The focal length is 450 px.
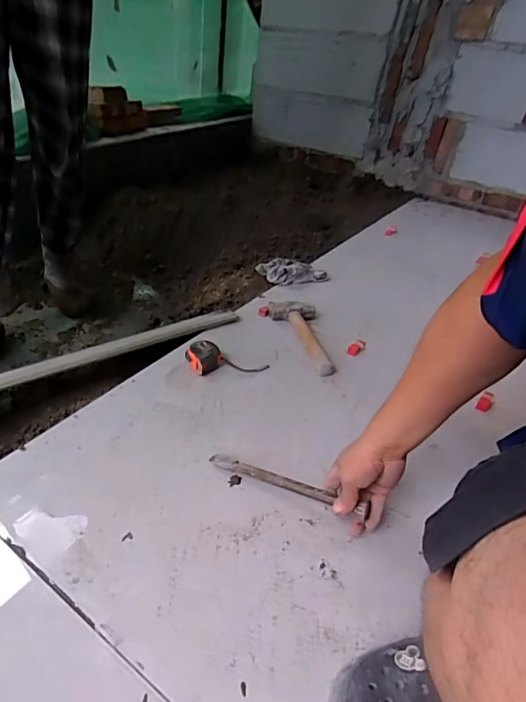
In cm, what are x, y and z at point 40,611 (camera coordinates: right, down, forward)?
(-26.0, 30.3, 47.7)

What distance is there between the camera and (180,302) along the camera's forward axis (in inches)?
50.84

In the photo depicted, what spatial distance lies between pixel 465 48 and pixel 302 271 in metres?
1.24

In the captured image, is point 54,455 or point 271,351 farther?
point 271,351

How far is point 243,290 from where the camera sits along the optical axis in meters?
1.20

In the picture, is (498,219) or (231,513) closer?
(231,513)

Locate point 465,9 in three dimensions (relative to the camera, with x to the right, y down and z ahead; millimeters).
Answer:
(703, -1203, 1843)

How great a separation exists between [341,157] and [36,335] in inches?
66.53

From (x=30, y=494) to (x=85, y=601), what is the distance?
18.4cm

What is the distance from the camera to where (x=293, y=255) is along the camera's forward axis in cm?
139.2

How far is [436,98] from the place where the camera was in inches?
76.22

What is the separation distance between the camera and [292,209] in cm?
176.5

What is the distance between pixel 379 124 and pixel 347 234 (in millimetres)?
740

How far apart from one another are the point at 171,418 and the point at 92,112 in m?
1.37

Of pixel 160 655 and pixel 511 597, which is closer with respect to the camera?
pixel 511 597

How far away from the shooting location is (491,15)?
1813 millimetres

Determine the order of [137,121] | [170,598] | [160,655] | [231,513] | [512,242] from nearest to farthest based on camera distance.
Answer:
1. [512,242]
2. [160,655]
3. [170,598]
4. [231,513]
5. [137,121]

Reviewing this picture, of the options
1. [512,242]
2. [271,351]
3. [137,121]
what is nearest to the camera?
[512,242]

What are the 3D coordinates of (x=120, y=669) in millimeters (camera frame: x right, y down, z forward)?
(-155, 346, 446)

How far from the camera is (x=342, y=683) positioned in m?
0.45

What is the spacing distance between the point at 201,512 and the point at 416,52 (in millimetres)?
2011

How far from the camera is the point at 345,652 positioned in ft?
1.65

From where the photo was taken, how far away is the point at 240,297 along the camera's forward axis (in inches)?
46.23
